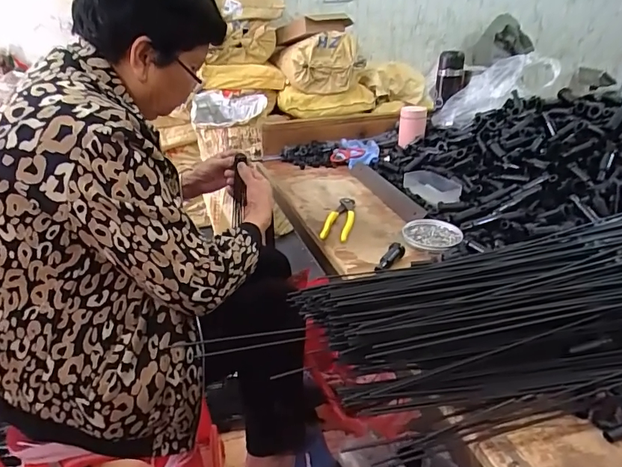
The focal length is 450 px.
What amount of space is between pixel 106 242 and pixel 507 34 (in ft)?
8.186

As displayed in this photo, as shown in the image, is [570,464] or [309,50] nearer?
[570,464]

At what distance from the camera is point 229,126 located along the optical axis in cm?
188.1

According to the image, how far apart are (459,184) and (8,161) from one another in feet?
2.442

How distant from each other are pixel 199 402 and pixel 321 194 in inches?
18.43

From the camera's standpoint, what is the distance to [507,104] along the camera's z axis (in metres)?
1.002

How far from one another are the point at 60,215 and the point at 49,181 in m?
0.047

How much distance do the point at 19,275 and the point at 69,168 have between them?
181 mm

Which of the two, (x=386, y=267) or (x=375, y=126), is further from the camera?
(x=375, y=126)

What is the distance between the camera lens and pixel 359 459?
956mm

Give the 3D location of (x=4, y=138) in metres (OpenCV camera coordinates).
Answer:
(-0.403, -0.124, 0.547)

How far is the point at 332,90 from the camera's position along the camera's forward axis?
7.015 ft

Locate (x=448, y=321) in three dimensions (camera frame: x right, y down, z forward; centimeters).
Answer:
(19.1, 12.3, 65.9)

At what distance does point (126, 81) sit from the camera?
654mm

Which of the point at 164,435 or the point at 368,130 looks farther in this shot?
the point at 368,130

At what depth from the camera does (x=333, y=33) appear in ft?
6.762

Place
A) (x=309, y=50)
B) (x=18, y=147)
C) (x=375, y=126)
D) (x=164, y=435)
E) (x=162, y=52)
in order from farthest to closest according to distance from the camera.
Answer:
(x=309, y=50), (x=375, y=126), (x=164, y=435), (x=162, y=52), (x=18, y=147)

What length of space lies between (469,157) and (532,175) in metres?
0.122

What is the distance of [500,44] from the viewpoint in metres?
2.465

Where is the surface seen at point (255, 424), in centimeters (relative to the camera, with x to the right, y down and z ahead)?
(-16.0, 53.9, 128.0)

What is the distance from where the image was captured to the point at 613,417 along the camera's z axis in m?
0.427

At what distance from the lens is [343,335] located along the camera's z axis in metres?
0.717

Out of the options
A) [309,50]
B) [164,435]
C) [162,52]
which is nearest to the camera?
[162,52]
